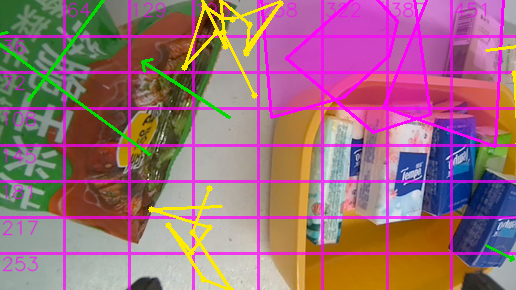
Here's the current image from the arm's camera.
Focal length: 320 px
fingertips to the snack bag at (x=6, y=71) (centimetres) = 12.2
